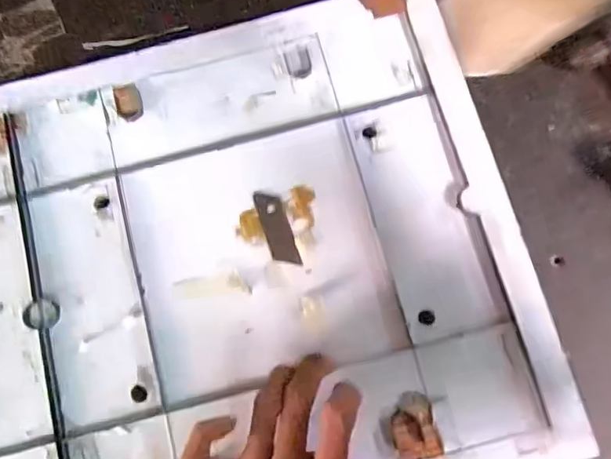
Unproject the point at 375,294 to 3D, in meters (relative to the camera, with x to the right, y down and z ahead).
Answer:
(0.044, 0.042, 0.338)

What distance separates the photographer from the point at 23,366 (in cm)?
32.6

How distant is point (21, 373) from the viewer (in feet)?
1.065

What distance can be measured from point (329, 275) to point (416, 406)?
95 millimetres

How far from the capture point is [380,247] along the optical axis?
34.6 cm

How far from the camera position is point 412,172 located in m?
0.355

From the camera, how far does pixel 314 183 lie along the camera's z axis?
351 millimetres

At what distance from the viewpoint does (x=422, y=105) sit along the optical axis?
14.31 inches

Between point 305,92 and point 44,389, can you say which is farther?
point 305,92

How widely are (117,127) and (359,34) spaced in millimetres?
183

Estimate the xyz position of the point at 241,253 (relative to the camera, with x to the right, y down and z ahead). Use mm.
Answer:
(-42, 16, 344)

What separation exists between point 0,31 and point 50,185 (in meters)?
0.142

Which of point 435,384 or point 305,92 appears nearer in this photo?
point 435,384

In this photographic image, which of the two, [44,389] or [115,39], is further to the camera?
[115,39]

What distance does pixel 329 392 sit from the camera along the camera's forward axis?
287 mm

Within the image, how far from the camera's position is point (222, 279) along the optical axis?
33.9cm

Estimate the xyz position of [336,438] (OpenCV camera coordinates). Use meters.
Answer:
(0.016, 0.108, 0.272)

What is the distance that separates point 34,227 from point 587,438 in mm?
373

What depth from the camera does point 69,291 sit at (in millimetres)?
339

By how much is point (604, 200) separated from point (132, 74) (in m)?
0.342

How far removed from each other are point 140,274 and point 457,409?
217 mm
